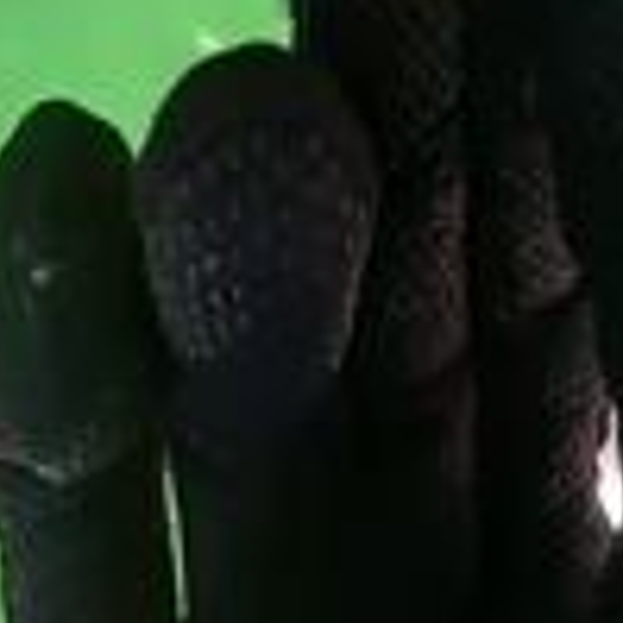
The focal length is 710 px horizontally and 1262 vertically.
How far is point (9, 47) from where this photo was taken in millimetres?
1065

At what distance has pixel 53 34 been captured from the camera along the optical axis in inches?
42.84

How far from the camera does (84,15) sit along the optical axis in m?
1.103

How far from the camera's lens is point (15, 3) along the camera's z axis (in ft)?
3.450
